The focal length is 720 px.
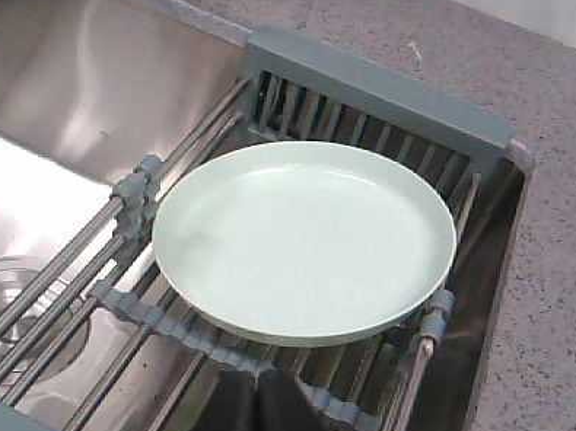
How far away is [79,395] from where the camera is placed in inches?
20.12

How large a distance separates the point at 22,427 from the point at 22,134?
44.3cm

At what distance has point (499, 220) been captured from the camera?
1.502ft

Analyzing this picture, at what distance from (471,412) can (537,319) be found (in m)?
0.075

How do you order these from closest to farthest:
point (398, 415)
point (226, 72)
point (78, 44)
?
1. point (398, 415)
2. point (226, 72)
3. point (78, 44)

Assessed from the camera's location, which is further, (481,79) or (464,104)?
(481,79)

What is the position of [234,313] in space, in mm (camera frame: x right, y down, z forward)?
(-30, 55, 403)

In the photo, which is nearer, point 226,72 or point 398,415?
point 398,415

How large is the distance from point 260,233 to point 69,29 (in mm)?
250

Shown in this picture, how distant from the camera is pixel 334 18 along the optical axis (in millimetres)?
564

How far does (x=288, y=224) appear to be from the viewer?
46.7 cm

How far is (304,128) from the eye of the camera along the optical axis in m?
0.533

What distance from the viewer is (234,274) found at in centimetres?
43.1

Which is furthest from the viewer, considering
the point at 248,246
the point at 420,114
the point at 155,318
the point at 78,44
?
the point at 78,44

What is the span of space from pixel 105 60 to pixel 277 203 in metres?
0.205

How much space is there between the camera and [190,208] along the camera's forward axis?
46.6cm

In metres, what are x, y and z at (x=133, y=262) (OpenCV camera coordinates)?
(-0.094, 0.029, 0.435)

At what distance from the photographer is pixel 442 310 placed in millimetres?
378

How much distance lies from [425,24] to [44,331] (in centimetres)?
39.0

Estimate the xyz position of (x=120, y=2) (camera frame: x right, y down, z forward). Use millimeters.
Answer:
(-125, -159, 544)

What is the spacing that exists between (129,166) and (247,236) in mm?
216

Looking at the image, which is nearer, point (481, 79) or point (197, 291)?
point (197, 291)

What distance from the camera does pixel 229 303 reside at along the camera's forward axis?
41.0 centimetres
